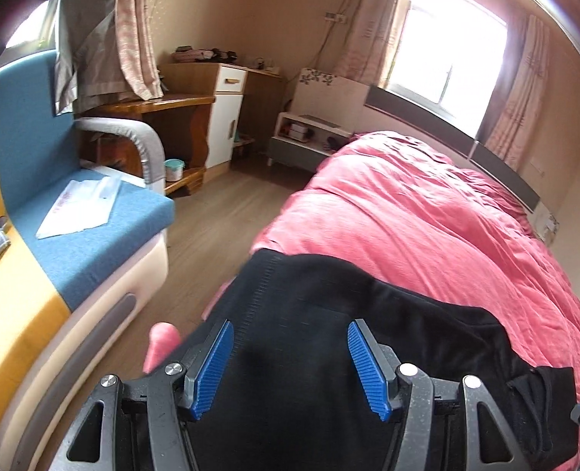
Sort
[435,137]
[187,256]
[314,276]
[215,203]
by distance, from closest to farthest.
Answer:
[314,276] → [187,256] → [215,203] → [435,137]

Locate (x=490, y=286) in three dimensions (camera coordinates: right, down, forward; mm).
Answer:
(338, 74, 282)

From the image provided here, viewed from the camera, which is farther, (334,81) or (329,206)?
(334,81)

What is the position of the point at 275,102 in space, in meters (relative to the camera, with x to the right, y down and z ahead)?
(-0.121, -1.132, 1.772)

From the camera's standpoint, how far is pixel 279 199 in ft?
4.51

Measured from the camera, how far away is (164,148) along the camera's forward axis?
3.539 ft

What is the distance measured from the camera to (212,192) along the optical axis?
1.28 meters

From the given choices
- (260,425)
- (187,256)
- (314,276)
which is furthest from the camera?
(187,256)

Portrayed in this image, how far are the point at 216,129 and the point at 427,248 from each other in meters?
1.27

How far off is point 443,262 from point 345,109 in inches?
66.43

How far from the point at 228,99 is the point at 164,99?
18.50 inches

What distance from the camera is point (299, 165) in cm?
164.1

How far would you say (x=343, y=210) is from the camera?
33.5cm

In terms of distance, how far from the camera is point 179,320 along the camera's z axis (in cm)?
63.4

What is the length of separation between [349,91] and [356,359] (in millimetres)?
1898

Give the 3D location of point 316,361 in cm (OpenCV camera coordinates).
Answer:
(1.6, 7.4, 12.5)

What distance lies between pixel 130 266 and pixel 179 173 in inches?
26.89

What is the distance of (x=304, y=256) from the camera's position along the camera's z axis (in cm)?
18.6

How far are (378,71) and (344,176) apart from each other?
1.60m

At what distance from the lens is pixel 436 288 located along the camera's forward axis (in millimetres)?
242

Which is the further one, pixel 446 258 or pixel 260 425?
pixel 446 258

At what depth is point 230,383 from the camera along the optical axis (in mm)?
108
